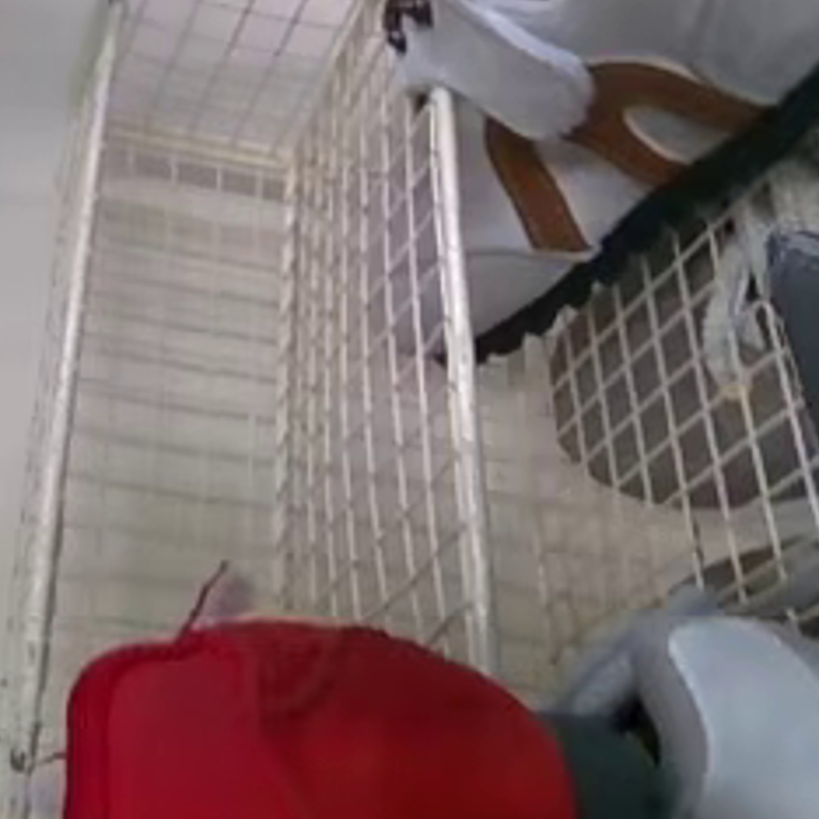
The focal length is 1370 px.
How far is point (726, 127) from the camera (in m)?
0.257
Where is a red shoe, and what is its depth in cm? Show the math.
Position in the image: (306, 761)
Endpoints: (68, 731), (574, 799)
Size in the image = √((574 - 68)² + (799 - 731)²) = 511 px
Physical size ≈ 5.9 cm
Distance from the camera = focal length × physical size / size in the image = 1370 × 5.9 / 511 = 15.8 cm
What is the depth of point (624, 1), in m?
0.239
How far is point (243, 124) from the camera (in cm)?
40.1
